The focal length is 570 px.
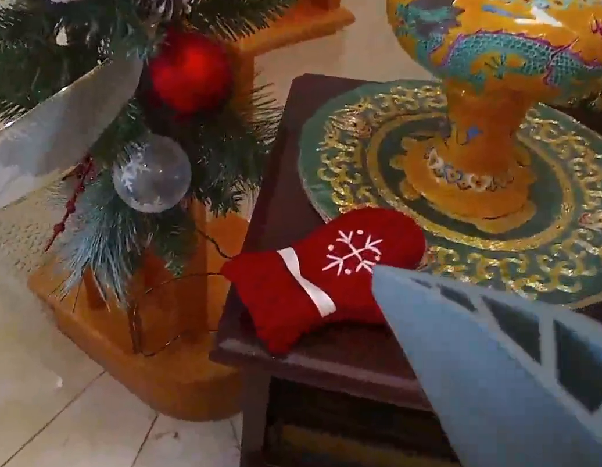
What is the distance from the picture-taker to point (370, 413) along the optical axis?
440 millimetres

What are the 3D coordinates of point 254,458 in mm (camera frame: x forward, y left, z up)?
(461, 34, -176)

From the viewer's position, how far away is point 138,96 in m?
0.462

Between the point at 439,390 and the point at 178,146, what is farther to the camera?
the point at 178,146

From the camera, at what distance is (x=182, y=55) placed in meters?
0.430

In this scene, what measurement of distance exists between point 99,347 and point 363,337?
739 mm

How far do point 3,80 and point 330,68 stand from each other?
0.677m

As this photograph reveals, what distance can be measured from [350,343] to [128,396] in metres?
0.804

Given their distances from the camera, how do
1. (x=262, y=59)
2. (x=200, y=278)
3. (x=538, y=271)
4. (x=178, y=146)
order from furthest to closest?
(x=262, y=59) > (x=200, y=278) > (x=178, y=146) > (x=538, y=271)

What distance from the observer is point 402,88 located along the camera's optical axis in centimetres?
52.1

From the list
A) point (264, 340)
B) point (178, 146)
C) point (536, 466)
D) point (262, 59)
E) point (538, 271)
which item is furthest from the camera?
point (262, 59)

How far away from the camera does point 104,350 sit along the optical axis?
37.51 inches

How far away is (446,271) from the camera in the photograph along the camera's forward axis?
14.68 inches

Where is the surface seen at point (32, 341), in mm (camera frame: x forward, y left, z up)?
(1078, 518, -229)

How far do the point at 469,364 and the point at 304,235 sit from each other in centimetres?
30.3

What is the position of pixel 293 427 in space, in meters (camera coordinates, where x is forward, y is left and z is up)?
(0.440, 0.004, -0.143)

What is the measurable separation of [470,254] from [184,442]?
0.758 meters

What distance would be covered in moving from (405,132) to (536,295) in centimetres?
17.2

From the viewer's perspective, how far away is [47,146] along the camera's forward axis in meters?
0.417

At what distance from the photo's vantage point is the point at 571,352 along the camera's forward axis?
83mm

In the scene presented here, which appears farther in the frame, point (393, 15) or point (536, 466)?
point (393, 15)

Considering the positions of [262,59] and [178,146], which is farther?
[262,59]

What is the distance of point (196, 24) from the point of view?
466 mm
